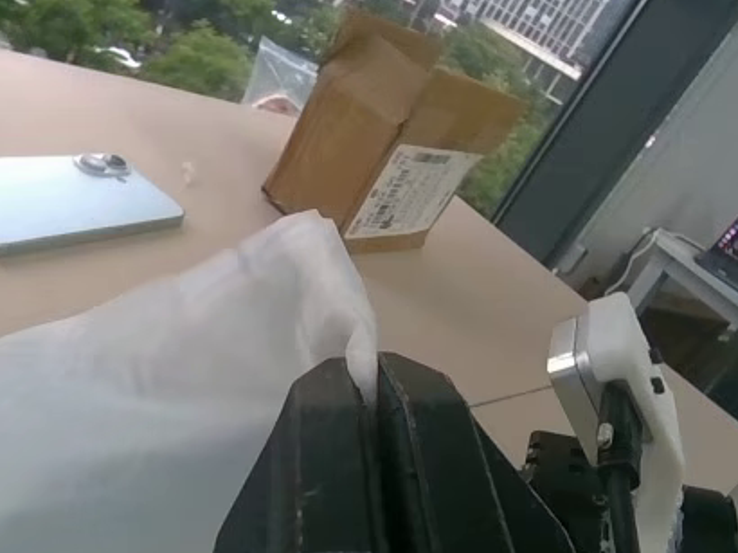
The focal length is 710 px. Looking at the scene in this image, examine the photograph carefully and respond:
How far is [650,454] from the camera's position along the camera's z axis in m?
0.21

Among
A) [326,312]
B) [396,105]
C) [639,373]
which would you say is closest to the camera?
[326,312]

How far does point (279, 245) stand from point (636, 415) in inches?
5.13

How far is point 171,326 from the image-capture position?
0.396 feet

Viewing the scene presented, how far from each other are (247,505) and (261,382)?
0.04 m

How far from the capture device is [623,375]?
20.0 cm

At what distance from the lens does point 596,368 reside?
0.20 metres

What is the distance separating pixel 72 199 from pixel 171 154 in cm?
15.3

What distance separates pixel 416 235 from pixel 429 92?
15.6 cm

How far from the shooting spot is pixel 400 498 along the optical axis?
0.217ft

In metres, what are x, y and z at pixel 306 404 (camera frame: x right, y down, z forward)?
(-0.007, 0.014, 0.075)

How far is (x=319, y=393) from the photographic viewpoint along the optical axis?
3.07 inches

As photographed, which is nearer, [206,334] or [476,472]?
[476,472]

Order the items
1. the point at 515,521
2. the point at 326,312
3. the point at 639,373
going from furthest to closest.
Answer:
the point at 639,373 > the point at 326,312 > the point at 515,521

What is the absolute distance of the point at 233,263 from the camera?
0.12 metres

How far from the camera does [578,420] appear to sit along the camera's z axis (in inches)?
8.30

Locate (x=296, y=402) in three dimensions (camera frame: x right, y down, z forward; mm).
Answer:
(-8, 14, 76)

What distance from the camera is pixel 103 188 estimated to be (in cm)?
39.2

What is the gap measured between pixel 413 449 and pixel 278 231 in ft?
0.21

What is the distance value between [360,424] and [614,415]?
14.5 cm

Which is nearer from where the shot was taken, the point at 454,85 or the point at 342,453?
the point at 342,453

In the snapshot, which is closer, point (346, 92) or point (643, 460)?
point (643, 460)

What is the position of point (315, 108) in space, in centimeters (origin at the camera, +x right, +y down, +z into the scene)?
(-3.7, -11.5, 50.0)
